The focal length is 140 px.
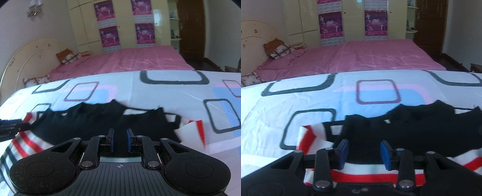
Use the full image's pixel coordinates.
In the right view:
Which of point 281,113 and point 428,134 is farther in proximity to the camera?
point 281,113

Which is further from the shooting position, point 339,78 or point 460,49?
point 460,49

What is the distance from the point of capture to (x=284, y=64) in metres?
1.337

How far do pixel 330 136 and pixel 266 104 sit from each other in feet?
0.759

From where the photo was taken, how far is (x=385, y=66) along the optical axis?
1045 millimetres

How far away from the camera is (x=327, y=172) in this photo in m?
0.067

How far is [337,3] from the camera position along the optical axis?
1.857 meters

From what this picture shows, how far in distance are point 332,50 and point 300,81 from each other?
1.276 m

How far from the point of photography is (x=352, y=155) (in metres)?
0.196

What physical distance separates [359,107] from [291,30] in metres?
2.377

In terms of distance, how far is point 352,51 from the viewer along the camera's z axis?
4.425ft

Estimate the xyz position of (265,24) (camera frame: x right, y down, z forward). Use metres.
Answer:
(-1.222, -0.965, 1.320)

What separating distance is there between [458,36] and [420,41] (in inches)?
35.56

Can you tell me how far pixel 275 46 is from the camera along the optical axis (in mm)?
1455

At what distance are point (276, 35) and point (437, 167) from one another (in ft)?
7.296

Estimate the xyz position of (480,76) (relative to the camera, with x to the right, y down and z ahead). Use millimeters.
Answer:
(502, -106, 441)

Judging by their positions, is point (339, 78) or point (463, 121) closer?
point (463, 121)

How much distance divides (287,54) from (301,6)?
3.205 feet

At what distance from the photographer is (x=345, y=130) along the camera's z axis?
0.229m

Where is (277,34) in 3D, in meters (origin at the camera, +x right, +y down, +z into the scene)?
(-1.228, -0.944, 1.663)

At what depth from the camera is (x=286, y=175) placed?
5.7 centimetres

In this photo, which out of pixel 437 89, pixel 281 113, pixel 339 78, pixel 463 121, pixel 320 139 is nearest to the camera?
pixel 320 139

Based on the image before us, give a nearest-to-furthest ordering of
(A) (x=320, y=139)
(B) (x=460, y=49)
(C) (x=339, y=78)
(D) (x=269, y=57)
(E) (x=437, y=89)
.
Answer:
1. (A) (x=320, y=139)
2. (E) (x=437, y=89)
3. (C) (x=339, y=78)
4. (D) (x=269, y=57)
5. (B) (x=460, y=49)
